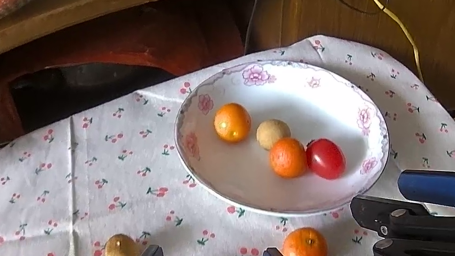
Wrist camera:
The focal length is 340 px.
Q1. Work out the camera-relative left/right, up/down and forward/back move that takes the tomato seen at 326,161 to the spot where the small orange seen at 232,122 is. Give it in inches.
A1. left 2.8; up 1.3; forward 1.2

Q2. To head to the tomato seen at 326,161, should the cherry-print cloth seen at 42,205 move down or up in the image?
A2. up

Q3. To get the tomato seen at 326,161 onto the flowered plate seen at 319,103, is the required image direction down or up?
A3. up

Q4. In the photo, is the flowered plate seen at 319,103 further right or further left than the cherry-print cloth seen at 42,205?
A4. right

